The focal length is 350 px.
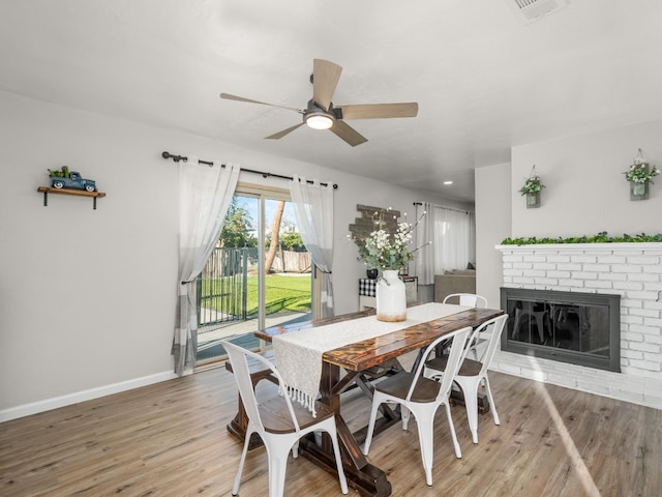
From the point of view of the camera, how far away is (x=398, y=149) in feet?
14.0

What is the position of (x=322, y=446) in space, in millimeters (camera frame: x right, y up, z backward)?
(-55, -1233, -2186)

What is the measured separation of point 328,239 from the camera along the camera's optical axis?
5.13 metres

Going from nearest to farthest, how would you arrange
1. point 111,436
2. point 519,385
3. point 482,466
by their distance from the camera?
point 482,466 < point 111,436 < point 519,385

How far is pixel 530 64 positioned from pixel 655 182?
2.15 meters

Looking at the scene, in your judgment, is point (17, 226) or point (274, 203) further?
point (274, 203)

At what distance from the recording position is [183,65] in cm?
233

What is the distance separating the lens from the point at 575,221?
381 cm

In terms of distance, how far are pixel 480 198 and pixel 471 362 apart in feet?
10.4

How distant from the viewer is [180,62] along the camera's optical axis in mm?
2295

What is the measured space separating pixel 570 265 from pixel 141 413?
14.3 feet

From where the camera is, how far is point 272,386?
11.0 feet

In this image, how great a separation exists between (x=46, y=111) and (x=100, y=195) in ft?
2.54

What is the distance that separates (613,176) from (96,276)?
5.12 metres

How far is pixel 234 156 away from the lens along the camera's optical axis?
412 centimetres

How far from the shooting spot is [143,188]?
3.45m

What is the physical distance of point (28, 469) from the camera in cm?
214

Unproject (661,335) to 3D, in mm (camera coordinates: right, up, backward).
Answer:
(3063, -810, -3254)

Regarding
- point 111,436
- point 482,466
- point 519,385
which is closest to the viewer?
point 482,466

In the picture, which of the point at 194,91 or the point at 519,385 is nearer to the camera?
the point at 194,91

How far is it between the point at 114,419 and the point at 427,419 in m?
2.40

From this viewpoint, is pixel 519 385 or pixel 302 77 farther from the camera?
pixel 519 385

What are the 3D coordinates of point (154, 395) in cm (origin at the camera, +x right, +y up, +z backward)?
(-162, -134, -322)
